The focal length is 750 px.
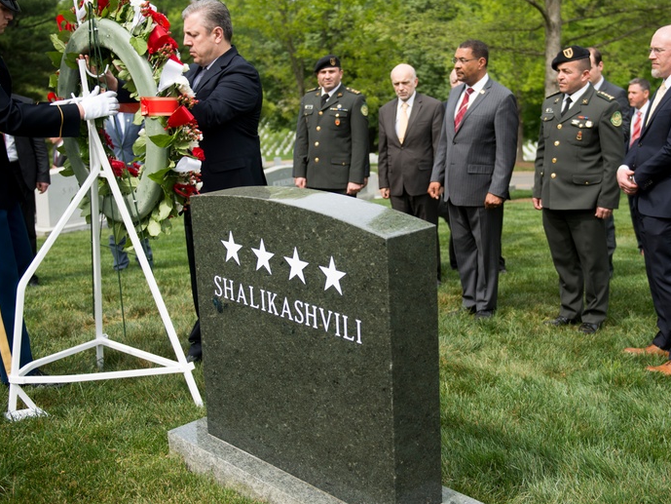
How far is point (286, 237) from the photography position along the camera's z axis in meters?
2.96

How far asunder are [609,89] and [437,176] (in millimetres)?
1891

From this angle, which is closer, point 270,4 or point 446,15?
point 270,4

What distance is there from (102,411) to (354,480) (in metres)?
1.88

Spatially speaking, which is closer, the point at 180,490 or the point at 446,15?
the point at 180,490

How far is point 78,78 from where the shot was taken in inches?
186

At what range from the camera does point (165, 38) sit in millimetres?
4201

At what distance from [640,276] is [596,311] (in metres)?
2.14

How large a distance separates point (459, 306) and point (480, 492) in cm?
327

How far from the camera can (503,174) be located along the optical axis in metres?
5.82

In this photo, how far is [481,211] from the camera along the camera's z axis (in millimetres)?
6086

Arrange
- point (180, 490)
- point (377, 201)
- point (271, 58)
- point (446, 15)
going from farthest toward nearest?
point (446, 15) → point (271, 58) → point (377, 201) → point (180, 490)

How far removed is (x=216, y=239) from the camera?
338 cm

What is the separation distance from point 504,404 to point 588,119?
2428mm

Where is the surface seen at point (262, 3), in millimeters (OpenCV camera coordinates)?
(-1913, -6524, 19779)

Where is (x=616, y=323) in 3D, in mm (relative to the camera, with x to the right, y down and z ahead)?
(2186, 553, 5757)

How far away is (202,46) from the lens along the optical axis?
477 centimetres

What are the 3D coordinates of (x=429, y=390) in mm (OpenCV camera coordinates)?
(349, 510, 2784)

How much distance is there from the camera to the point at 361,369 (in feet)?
9.03

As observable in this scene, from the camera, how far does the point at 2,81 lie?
14.8 feet

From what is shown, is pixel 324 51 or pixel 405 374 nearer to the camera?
pixel 405 374

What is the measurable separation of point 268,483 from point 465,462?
3.04ft

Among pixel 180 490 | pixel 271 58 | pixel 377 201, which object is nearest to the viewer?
pixel 180 490
